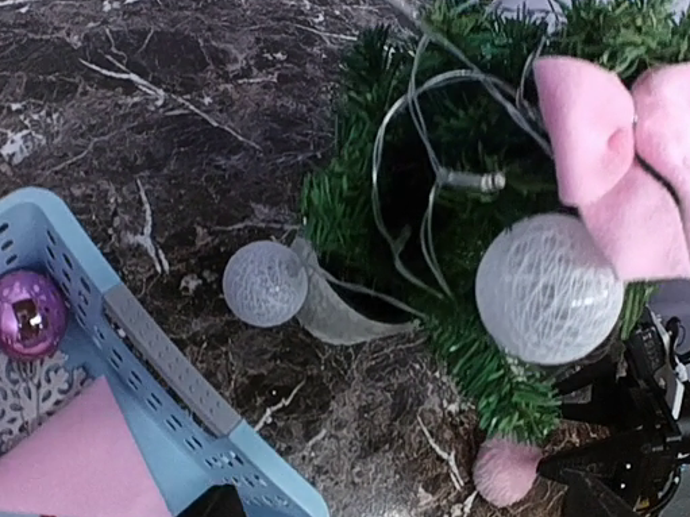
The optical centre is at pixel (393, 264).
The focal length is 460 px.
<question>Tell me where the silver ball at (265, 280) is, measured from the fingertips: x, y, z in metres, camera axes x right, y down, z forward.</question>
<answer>-0.072, -0.046, 0.151</answer>
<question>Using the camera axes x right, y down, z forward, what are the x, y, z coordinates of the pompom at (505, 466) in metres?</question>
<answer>0.088, 0.159, 0.335</answer>
